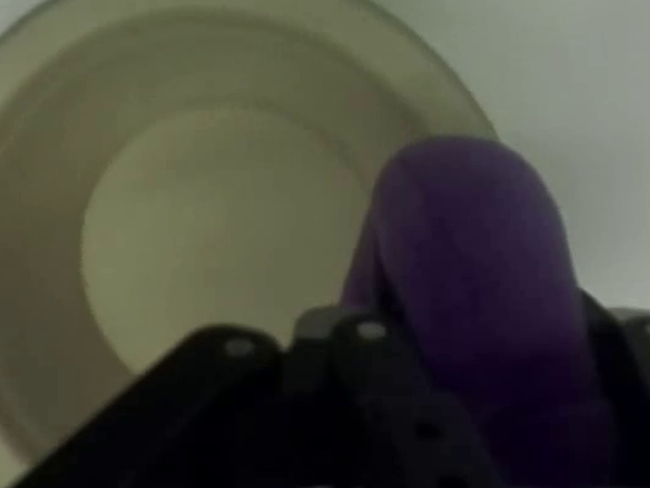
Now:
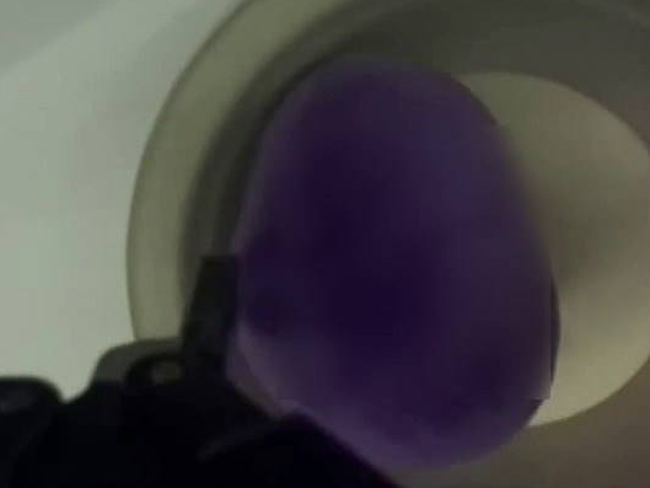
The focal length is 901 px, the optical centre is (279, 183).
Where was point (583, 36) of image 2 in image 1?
[331, 96]
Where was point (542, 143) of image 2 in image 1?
[293, 180]
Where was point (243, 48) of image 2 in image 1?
[39, 43]
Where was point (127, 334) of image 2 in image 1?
out of view
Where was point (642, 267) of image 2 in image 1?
hidden
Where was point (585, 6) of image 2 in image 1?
[330, 72]
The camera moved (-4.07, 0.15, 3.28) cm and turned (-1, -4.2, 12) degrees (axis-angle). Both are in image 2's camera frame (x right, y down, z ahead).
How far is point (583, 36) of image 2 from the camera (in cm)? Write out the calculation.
Same point in image 1: (331, 96)
Lens distortion: small
Corrected for the turn = (331, 96) rotated by (1, 4.2, -12) degrees = (376, 64)
Shift in x = 376 − 583 = -207 px
Pixels from centre = 376 − 279 = 97 px
Depth = (focal length × move right − pixels from centre × move ahead) ÷ shift = (901 × (-4.07) − 97 × 3.28) ÷ (-207) = (-3667.07 − 318.16) ÷ (-207) = -3985.23 ÷ (-207) = 19.3 cm
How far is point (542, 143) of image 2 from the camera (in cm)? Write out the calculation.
Same point in image 1: (293, 180)
Lens distortion: small
Corrected for the turn = (293, 180) rotated by (1, 4.2, -12) degrees = (356, 155)
Shift in x = 356 − 542 = -186 px
Pixels from centre = 356 − 279 = 77 px
Depth = (focal length × move right − pixels from centre × move ahead) ÷ shift = (901 × (-4.07) − 77 × 3.28) ÷ (-186) = (-3667.07 − 252.56) ÷ (-186) = -3919.63 ÷ (-186) = 21.1 cm
